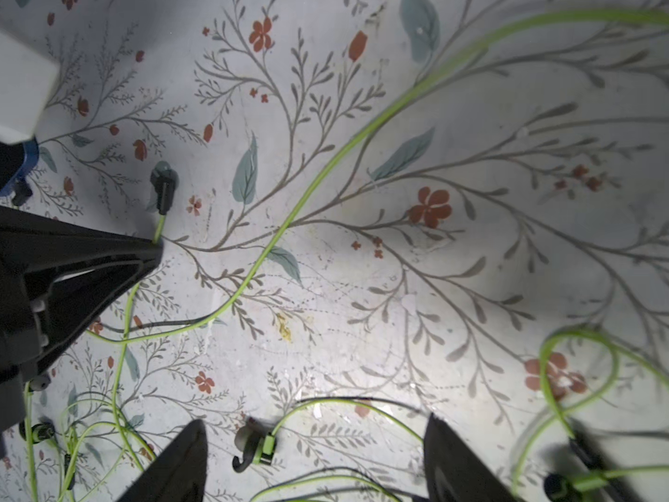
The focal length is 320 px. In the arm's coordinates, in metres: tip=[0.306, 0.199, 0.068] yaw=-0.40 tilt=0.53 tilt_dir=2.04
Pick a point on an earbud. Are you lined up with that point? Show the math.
Earbud: pixel (561, 491)
Where the gripper would land: (373, 359)
Error right in the picture ≈ 0.073 m
Error up in the picture ≈ -0.030 m
Picture right, in the arm's axes = (cos(yaw), sin(yaw)) = (cos(-0.40), sin(-0.40)) = (0.921, -0.389)
Picture up, in the arm's axes = (-sin(yaw), cos(yaw)) = (0.389, 0.921)
Move = error right × picture right + error up × picture up = 0.073 × (0.921, -0.389) + (-0.030) × (0.389, 0.921) = (0.056, -0.056) m
Goal = tip + move = (0.306, 0.199) + (0.056, -0.056) = (0.362, 0.143) m
Length of the move = √(0.056² + (-0.056)²) = 0.079 m
Lined up (within 0.02 m)? 0.079 ≥ 0.02, so no
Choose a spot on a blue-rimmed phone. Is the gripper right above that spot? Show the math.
Blue-rimmed phone: pixel (11, 171)
Where the gripper would land: (373, 359)
Error right in the picture ≈ -0.268 m
Error up in the picture ≈ 0.091 m
Picture right, in the arm's axes = (cos(yaw), sin(yaw)) = (cos(-0.40), sin(-0.40)) = (0.921, -0.389)
Picture up, in the arm's axes = (-sin(yaw), cos(yaw)) = (0.389, 0.921)
Move = error right × picture right + error up × picture up = -0.268 × (0.921, -0.389) + 0.091 × (0.389, 0.921) = (-0.211, 0.188) m
Goal = tip + move = (0.306, 0.199) + (-0.211, 0.188) = (0.095, 0.387) m
Length of the move = √((-0.211)² + 0.188²) = 0.283 m
Lined up (within 0.02 m)? 0.283 ≥ 0.02, so no
